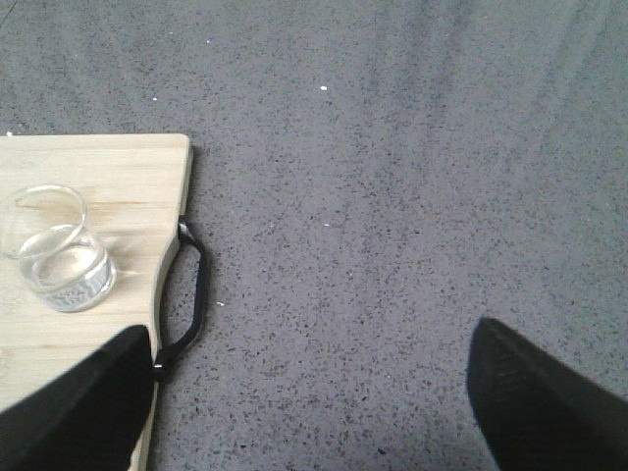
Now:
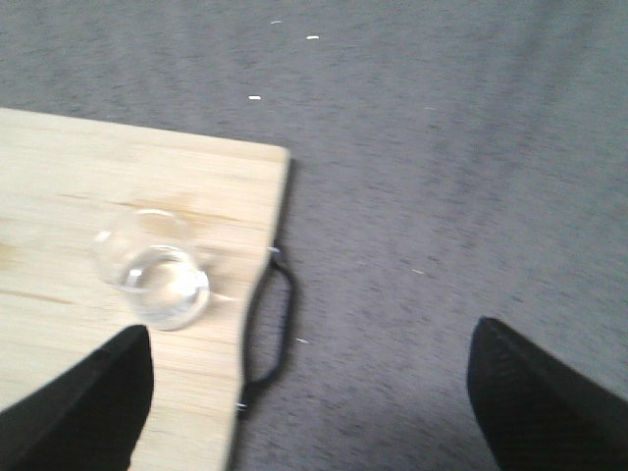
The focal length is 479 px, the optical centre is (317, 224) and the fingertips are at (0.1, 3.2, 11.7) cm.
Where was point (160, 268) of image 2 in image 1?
[64, 252]
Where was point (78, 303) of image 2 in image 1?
out of view
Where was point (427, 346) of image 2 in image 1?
[341, 285]
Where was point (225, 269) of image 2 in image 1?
[131, 247]
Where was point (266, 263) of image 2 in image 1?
[173, 235]
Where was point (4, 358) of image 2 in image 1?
out of view
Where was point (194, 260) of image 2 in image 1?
[99, 244]
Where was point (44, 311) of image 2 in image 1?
out of view
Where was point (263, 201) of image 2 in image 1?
[167, 183]
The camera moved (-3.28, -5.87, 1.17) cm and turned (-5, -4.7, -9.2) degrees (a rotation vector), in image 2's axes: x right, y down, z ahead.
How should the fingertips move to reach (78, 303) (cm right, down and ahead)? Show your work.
Same point in image 1: out of view, so can't triangulate
Depth ≈ 29.1 cm
Right of the camera ≈ -14.3 cm
Down from the camera ≈ 4.7 cm
Offset = (right, down, depth) - fingertips = (-14.3, 4.7, 29.1) - (0.1, 3.2, 11.7) = (-14.4, 1.5, 17.4) cm
Would the fingertips close on that exact spot? no
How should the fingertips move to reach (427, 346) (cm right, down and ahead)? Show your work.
Same point in image 1: (341, 285)
Lens distortion: small
Without the rotation = (341, 285) rotated by (5, 4.7, 9.2) degrees = (373, 249)
Shift in y = 249 - 346 = -97 px
Pixels from centre = 249 - 224 = 25 px
Depth = (focal length * move down - pixels from centre * move ahead) / shift = (479 * (-5.87) - 25 * 1.17) / (-97) = (-2811.73 - 29.25) / (-97) = -2840.98 / (-97) = 29.3 cm
Right of the camera = (x - centre x) * depth / focal length = (427 - 317) * 29.3 / 479 = 6.7 cm
Down from the camera = (y - centre y) * depth / focal length = (346 - 224) * 29.3 / 479 = 7.5 cm
Offset = (right, down, depth) - fingertips = (6.7, 7.5, 29.3) - (0.1, 3.2, 11.7) = (6.6, 4.3, 17.6) cm
Would the fingertips close on that exact spot? no
